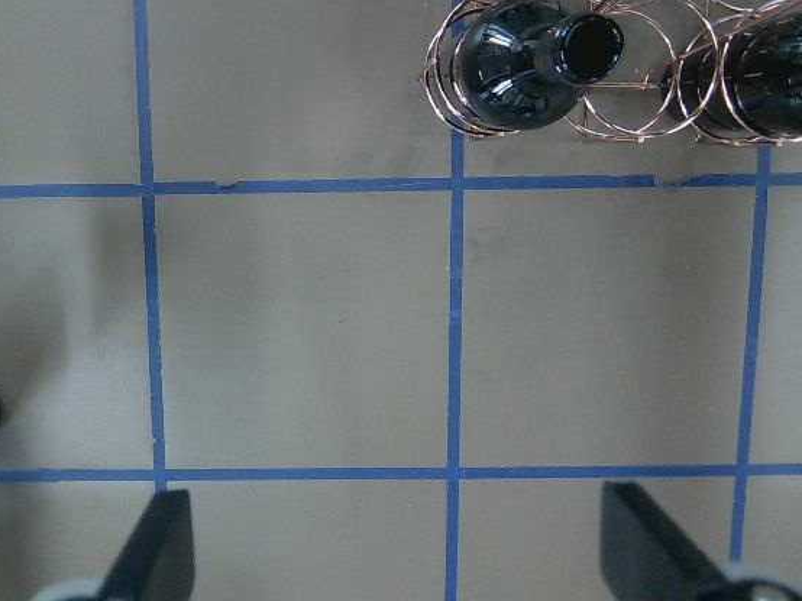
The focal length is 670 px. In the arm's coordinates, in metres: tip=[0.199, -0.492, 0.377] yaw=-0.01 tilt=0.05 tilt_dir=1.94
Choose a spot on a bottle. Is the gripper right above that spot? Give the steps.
Bottle: at (527, 58)
Spot straight below the gripper: (366, 292)
Error right in the image ≈ 0.079 m
Error up in the image ≈ 0.140 m
Image right, in the arm's axes = (cos(yaw), sin(yaw)) = (cos(-0.01), sin(-0.01)) = (1.000, -0.010)
Image up, in the arm's axes = (-sin(yaw), cos(yaw)) = (0.010, 1.000)
Move = error right × image right + error up × image up = 0.079 × (1.000, -0.010) + 0.140 × (0.010, 1.000) = (0.080, 0.139) m
Goal = tip + move = (0.199, -0.492) + (0.080, 0.139) = (0.279, -0.353) m
Distance to move = √(0.080² + 0.139²) = 0.160 m
Lined up (within 0.02 m)? 0.160 ≥ 0.02, so no
